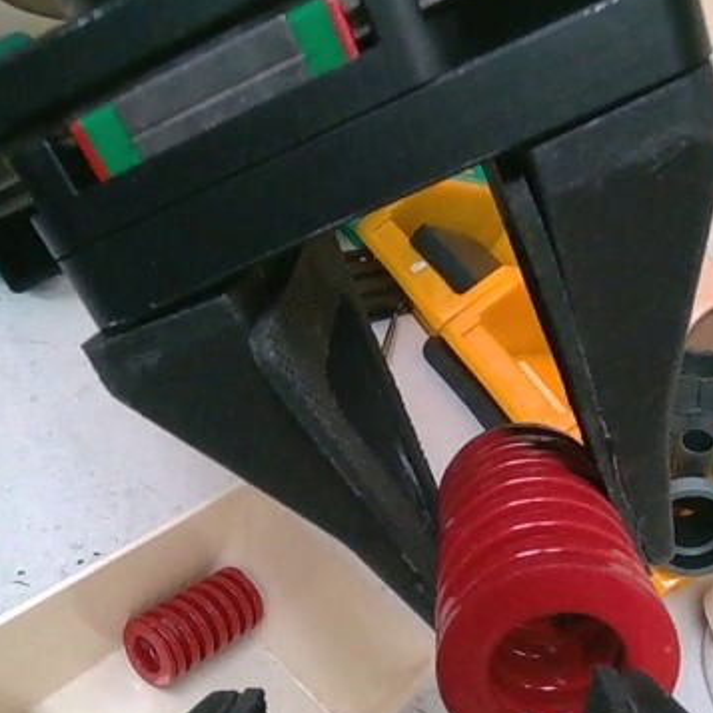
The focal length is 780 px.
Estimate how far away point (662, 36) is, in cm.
7.3
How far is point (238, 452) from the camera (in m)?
0.099
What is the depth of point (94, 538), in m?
0.347
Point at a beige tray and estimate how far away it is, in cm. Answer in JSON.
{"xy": [42, 712], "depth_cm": 28.5}
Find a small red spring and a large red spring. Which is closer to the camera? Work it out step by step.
Small red spring: pixel (170, 638), depth ~ 30.2 cm
Large red spring: pixel (548, 598), depth ~ 8.8 cm
Comparison: 8.8 < 30.2
Answer: large red spring
